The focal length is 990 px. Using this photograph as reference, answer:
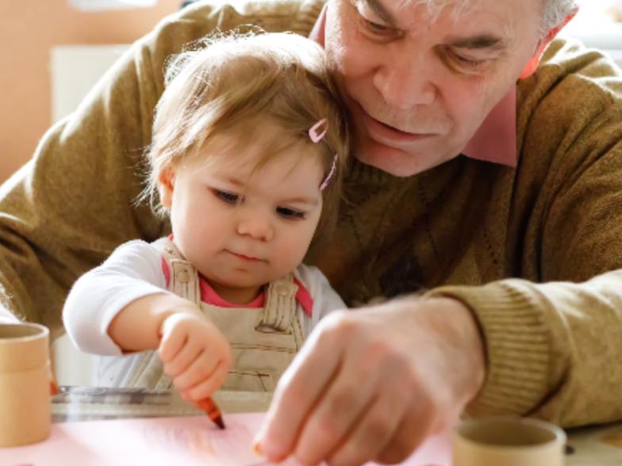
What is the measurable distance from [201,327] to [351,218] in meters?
0.56

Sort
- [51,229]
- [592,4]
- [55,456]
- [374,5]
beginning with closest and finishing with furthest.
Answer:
[55,456], [374,5], [51,229], [592,4]

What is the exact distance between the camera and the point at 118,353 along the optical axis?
1.06 meters

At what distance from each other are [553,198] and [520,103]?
0.15 meters

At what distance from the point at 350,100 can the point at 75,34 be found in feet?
5.76

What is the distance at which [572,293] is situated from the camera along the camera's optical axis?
90 centimetres

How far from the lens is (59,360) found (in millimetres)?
2429

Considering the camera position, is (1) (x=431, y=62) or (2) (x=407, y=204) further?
(2) (x=407, y=204)

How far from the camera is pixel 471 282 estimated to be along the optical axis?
4.59ft

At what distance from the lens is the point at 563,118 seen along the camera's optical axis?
1353mm

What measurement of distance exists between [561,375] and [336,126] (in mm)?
500

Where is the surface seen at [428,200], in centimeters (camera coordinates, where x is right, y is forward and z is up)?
(17, 144, 5)

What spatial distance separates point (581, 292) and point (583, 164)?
1.41 ft

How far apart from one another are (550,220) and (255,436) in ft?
2.08

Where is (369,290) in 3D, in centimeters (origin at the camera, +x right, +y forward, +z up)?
(8, 144, -8)

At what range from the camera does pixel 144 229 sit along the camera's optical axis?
148 centimetres

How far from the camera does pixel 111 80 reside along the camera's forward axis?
1468 mm

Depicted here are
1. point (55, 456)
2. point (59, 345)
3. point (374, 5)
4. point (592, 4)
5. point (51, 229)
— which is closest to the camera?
point (55, 456)

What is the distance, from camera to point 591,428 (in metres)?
0.92

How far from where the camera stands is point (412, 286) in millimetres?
1445

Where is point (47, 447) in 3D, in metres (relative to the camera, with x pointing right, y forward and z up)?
(-0.22, 0.82, -0.18)

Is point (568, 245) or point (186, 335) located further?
point (568, 245)

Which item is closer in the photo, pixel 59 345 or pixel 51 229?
pixel 51 229
